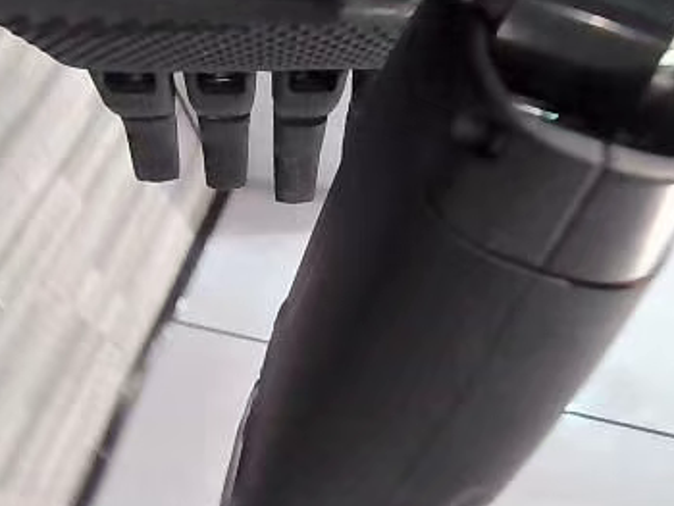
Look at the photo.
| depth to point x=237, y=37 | 3.9 inches |
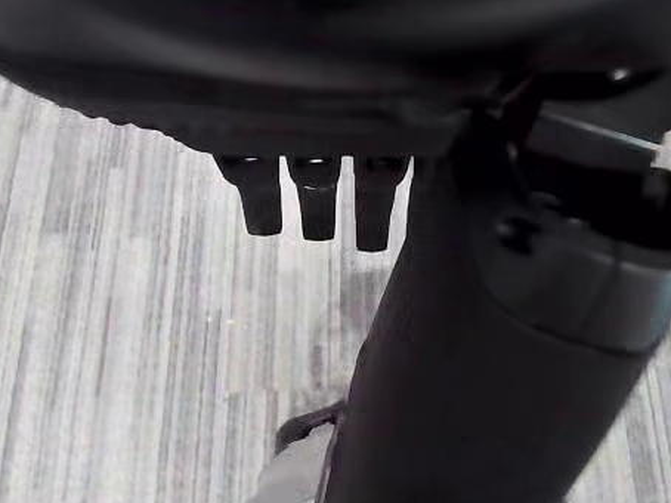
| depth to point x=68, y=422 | 24.5 inches |
